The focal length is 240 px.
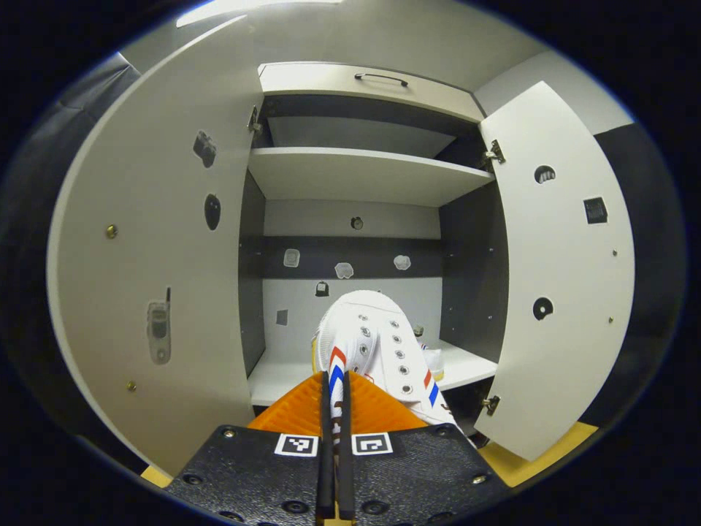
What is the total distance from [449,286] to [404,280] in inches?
5.02

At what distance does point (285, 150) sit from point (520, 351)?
55.7 cm

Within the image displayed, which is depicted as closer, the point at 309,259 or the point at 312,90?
the point at 312,90

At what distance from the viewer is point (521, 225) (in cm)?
34.0

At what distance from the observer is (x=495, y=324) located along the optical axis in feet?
1.333

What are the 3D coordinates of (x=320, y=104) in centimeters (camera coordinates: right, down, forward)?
(-4.8, -33.5, 33.6)

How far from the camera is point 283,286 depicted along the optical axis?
0.509 metres

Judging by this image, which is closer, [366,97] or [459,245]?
[366,97]

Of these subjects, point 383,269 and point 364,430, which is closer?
point 364,430

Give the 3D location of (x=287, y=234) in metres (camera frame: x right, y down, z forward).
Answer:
(-0.143, -0.075, 0.512)

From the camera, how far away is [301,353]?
500 millimetres

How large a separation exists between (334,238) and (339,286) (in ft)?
0.415

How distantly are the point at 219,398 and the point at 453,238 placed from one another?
0.602m

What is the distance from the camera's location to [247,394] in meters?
0.241

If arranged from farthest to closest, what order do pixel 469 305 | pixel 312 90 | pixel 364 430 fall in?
pixel 469 305, pixel 312 90, pixel 364 430

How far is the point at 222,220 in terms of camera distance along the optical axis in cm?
20.0

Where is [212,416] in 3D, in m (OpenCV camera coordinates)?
(-0.118, 0.154, 0.135)

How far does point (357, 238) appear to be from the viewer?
0.541 metres

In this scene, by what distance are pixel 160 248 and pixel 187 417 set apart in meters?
0.134

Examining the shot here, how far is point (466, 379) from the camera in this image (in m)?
0.312

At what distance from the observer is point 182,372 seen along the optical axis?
11.2cm

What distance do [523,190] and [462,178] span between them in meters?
0.133

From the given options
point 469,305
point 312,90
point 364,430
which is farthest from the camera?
point 469,305
